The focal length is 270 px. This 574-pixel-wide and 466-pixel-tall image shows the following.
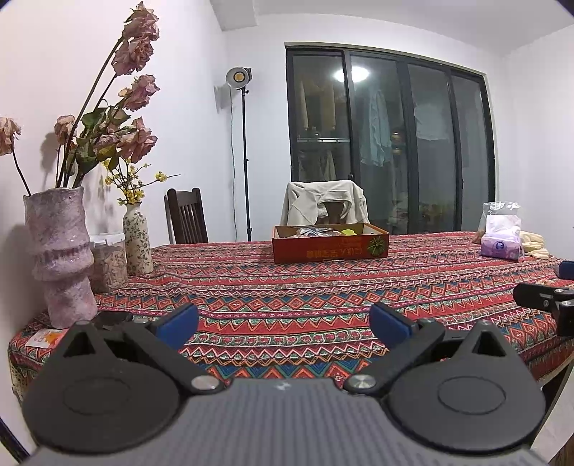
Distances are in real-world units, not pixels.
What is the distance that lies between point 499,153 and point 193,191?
3087 mm

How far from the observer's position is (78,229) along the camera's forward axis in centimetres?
35.4

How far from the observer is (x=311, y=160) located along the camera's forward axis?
94.17 inches

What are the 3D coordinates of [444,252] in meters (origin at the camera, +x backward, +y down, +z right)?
(-0.720, 0.040, 0.492)

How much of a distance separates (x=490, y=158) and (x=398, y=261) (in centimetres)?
277.0

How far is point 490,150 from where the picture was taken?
2.26 m

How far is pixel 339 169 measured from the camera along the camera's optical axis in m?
2.40

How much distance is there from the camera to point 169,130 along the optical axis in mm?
1109

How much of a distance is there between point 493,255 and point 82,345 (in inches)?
35.14

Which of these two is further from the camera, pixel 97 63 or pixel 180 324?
pixel 97 63

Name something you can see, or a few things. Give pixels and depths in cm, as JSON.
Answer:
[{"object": "tall pink vase", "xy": [61, 257], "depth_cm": 31.8}, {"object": "shallow red cardboard box", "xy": [330, 243], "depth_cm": 71.4}, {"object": "patterned tablecloth", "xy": [305, 286], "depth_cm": 54.8}, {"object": "lidded jar", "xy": [107, 261], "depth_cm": 51.1}, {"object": "small floral vase", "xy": [137, 238], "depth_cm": 62.7}]

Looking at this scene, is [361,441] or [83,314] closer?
[361,441]

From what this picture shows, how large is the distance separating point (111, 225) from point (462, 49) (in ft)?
11.71

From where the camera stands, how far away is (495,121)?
6.910ft

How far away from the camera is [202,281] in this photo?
1.966ft

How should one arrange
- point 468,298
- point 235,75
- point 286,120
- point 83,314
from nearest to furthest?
point 83,314 < point 468,298 < point 235,75 < point 286,120

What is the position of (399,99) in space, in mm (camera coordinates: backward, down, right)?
(-2211, -1384, 1135)

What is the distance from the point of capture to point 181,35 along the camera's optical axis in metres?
1.11
